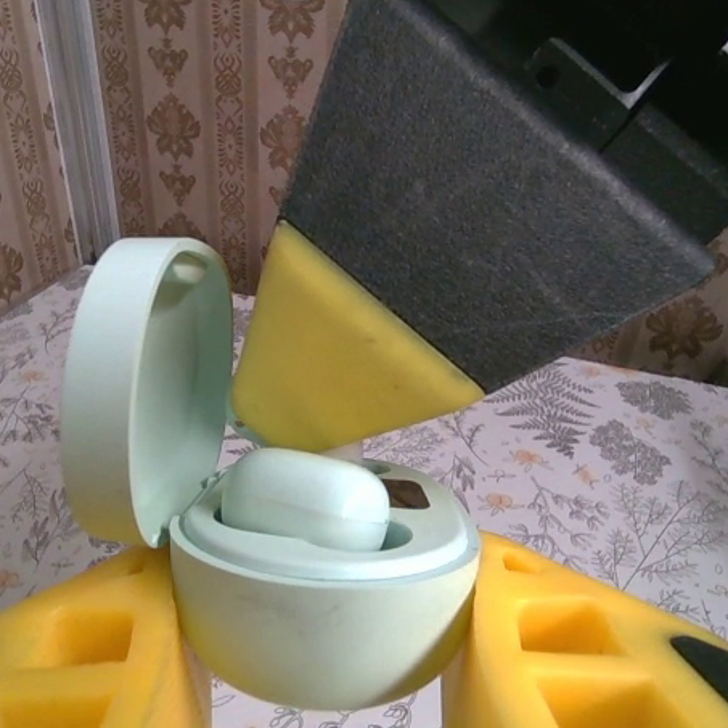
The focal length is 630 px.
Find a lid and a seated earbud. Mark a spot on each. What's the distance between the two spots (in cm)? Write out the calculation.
Lid: at (118, 439), depth ≈ 6.3 cm
Seated earbud: at (325, 502), depth ≈ 7.3 cm
Gap in the image plane ≈ 2.3 cm
Depth gap = 7.3 − 6.3 = 1.0 cm
Total distance = √(gap in the image plane² + depth gap²) = √(2.3² + 1.0²) = 2.5 cm
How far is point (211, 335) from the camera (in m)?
0.101
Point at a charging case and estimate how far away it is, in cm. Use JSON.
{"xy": [302, 624], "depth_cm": 6.7}
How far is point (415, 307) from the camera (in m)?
0.081
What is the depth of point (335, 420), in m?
0.093
